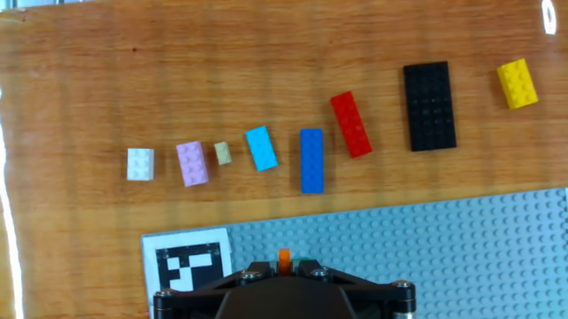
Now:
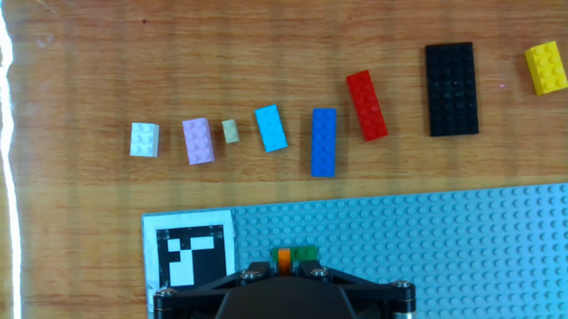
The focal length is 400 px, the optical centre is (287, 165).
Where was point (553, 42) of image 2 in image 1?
[522, 60]
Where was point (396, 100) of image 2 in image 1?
[378, 118]
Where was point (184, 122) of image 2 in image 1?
[178, 146]
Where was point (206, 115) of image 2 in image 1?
[199, 138]
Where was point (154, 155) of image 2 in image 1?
[151, 178]
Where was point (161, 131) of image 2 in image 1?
[156, 155]
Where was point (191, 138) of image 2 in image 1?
[185, 161]
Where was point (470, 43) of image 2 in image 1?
[446, 63]
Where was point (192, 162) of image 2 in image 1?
[187, 184]
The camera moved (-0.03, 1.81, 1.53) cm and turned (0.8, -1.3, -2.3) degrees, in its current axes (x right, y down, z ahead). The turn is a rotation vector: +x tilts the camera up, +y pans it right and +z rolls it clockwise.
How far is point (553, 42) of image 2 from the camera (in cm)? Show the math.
Match in image 1: (522, 60)
Lens distortion: small
With the camera's turn undone = (522, 60) rotated by (-0.8, 1.3, 2.3) degrees = (538, 74)
Disparity in y = 74 − 42 = 32 px
Pixels from centre = 74 − 165 = -91 px
Depth = (focal length × move down − pixels from centre × move ahead) / disparity = (400 × 1.81 − (-91) × 1.53) / 32 = (724 − (-139.23)) / 32 = 863.23 / 32 = 27.0 cm
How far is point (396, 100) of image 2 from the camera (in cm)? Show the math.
Match in image 1: (378, 118)
Lens distortion: small
With the camera's turn undone = (378, 118) rotated by (-0.8, 1.3, 2.3) degrees = (389, 127)
Disparity in y = 127 − 100 = 27 px
Pixels from centre = 127 − 165 = -38 px
Depth = (focal length × move down − pixels from centre × move ahead) / disparity = (400 × 1.81 − (-38) × 1.53) / 27 = (724 − (-58.14)) / 27 = 782.14 / 27 = 29.0 cm
